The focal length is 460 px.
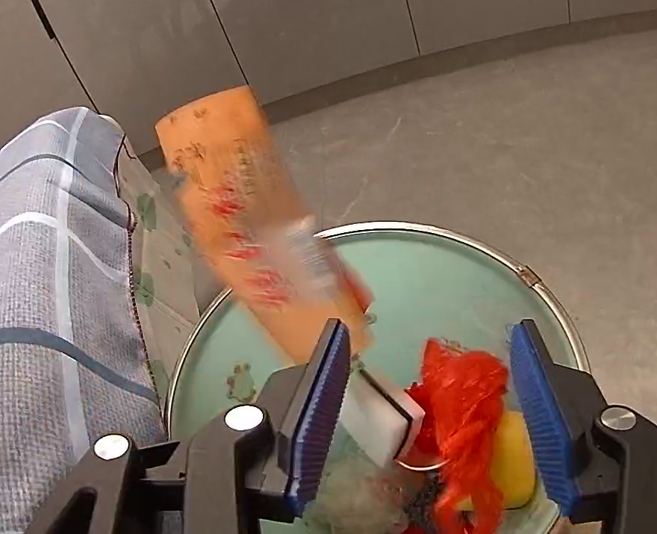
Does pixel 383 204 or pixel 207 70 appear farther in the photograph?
pixel 207 70

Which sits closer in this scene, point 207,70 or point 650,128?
point 650,128

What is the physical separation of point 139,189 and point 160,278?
0.132 meters

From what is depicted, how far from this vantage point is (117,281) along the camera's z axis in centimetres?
29.6

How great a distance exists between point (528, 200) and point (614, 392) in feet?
1.256

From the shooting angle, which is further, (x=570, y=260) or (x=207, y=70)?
(x=207, y=70)

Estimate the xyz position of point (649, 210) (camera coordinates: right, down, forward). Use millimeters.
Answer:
(539, -87, 639)

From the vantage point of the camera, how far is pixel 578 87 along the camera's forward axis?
2.901 feet

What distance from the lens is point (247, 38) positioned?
97.7cm

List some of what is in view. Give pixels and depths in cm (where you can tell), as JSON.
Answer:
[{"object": "white block", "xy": [381, 423]}, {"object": "red plastic bag", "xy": [464, 400]}, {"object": "green basin", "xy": [471, 266], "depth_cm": 24.5}, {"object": "orange snack wrapper", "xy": [247, 206]}]

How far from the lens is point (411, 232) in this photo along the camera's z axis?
25.6 cm

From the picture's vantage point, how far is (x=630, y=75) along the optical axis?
850 mm

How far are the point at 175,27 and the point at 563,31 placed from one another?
0.967 metres

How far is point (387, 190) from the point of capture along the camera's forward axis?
2.934 feet

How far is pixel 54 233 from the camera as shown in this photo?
0.845ft

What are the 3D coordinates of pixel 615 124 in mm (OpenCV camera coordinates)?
(582, -289, 779)

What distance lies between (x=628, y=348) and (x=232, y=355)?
0.530 meters

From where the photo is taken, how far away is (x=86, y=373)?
0.203 meters
